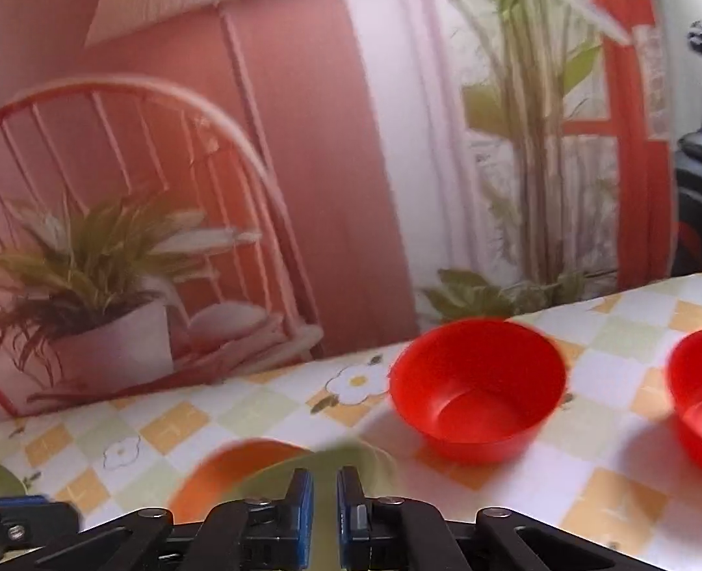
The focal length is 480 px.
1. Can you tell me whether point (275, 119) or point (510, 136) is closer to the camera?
Point (275, 119).
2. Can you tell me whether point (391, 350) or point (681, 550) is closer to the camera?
Point (681, 550).
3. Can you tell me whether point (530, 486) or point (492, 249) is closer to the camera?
Point (530, 486).
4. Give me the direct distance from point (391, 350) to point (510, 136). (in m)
Approximately 0.274 metres.
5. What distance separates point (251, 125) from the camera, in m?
Approximately 0.434 metres.
